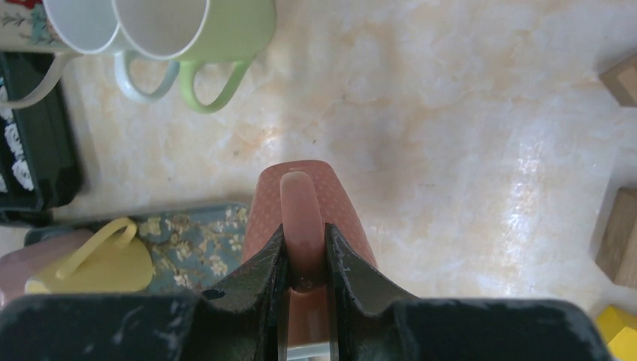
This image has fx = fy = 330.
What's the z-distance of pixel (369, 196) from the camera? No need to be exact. 29 cm
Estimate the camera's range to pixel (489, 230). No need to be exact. 26 cm
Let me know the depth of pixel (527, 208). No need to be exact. 25 cm
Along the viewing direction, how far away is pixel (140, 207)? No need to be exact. 40 cm
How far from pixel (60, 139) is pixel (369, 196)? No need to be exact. 38 cm
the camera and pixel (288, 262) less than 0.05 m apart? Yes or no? no
